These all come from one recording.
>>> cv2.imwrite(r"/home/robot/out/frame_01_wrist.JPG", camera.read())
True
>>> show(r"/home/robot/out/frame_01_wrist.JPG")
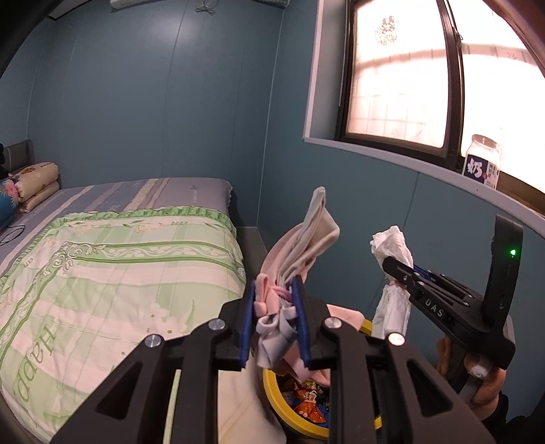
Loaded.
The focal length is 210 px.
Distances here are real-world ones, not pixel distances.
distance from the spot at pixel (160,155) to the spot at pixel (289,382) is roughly 1.755 m
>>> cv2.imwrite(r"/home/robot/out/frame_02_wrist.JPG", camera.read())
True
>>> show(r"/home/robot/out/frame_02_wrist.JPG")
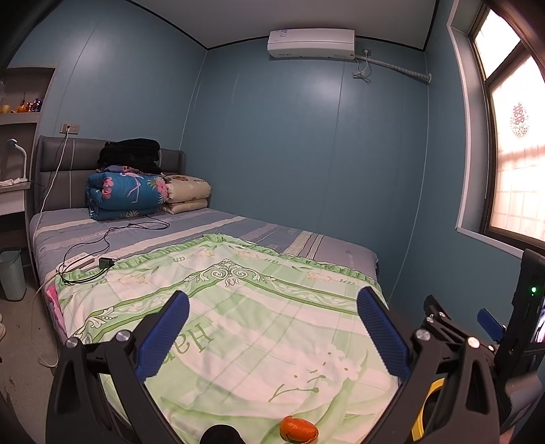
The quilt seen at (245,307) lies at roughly 0.582 m from the camera.
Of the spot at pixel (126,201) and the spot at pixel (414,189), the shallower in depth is the spot at pixel (126,201).
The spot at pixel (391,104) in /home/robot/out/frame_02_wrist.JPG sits 1.482 m from the camera.
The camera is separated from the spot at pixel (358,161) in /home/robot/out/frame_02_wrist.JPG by 1.683 m.
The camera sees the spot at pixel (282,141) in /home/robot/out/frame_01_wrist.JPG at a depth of 1.291 m.
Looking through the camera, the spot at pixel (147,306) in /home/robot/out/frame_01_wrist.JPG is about 0.383 m away.
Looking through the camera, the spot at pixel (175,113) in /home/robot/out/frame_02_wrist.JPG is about 2.179 m away.
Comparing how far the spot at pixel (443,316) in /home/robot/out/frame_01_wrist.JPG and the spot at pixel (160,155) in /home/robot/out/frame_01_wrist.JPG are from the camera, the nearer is the spot at pixel (443,316) in /home/robot/out/frame_01_wrist.JPG.
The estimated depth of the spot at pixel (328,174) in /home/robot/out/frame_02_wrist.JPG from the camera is 1.798 m.
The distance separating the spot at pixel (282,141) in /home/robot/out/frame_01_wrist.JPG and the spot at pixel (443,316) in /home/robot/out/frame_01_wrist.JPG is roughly 1.324 m.
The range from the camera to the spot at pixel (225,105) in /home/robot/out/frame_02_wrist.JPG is 2.121 m.
